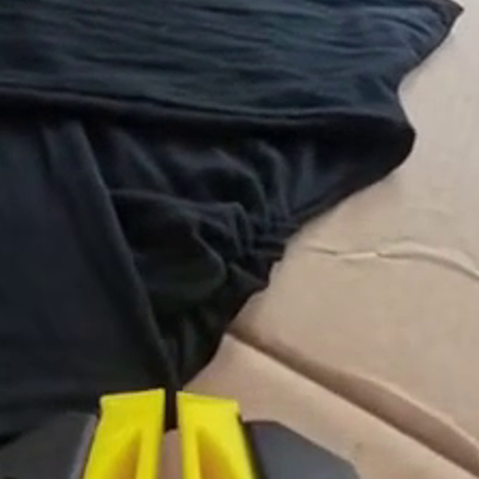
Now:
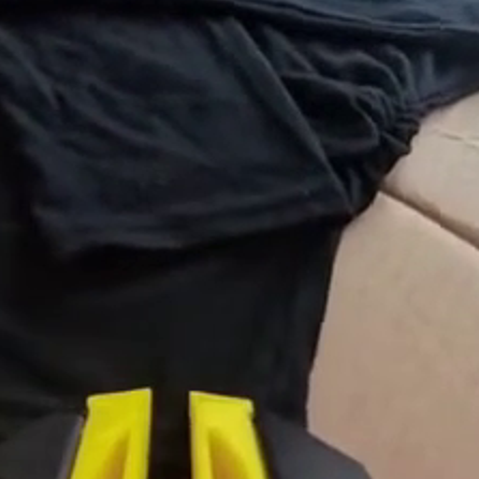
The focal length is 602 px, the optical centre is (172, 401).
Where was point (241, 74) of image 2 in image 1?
[69, 201]
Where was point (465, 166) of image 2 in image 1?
[341, 289]
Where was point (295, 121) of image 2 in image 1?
[120, 264]
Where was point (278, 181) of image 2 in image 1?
[90, 355]
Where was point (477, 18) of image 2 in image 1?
[374, 92]
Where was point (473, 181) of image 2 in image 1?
[350, 309]
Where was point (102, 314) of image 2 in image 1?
out of view
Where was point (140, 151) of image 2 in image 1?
out of view
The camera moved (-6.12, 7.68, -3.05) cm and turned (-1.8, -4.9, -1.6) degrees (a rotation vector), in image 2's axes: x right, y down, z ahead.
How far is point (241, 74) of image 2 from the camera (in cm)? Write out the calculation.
In image 1: (69, 201)
Lens distortion: too large to triangulate
Depth: about 31.0 cm
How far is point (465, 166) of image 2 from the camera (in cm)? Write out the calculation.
In image 1: (341, 289)
Lens distortion: too large to triangulate
Depth: about 32.2 cm
